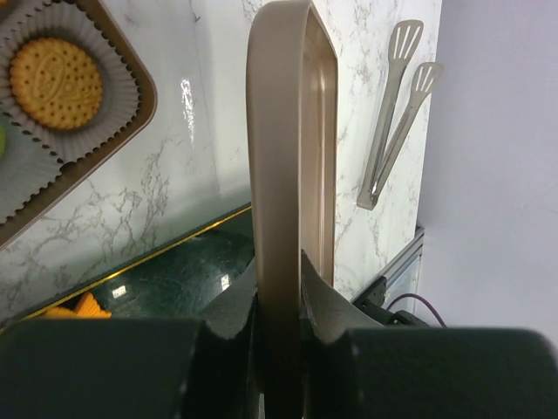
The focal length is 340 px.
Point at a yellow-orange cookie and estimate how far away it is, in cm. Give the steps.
Position in the image: (55, 78)
Edge pixels: (56, 39), (56, 127)
Apparent span = 127 - 39 = 88 px
Actual span ≈ 4.7 cm
Distance = focal length · actual span / apparent span = 340 · 4.7 / 88 = 18.2 cm
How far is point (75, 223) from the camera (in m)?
0.232
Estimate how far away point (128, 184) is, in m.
0.254
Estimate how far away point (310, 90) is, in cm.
22.1
